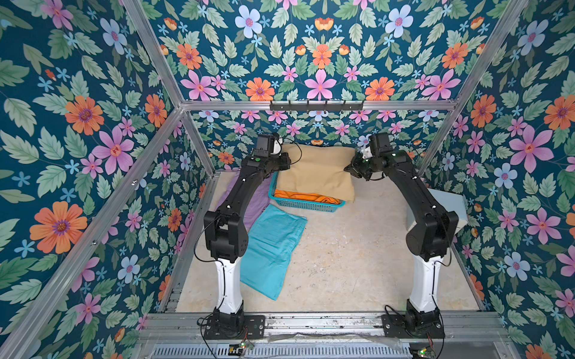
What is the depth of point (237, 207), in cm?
56.3
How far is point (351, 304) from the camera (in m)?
0.81
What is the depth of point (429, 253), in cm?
56.8
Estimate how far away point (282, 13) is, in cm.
71.4
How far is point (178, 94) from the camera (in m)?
0.91
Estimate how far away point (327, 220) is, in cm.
103.5
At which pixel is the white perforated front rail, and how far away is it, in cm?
(293, 351), 71.3 cm
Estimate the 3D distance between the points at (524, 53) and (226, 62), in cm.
99.5
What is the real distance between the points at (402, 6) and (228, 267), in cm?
95.2
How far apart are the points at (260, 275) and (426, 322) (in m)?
0.57
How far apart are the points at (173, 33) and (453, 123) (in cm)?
117.7
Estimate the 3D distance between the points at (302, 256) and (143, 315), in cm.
59.3
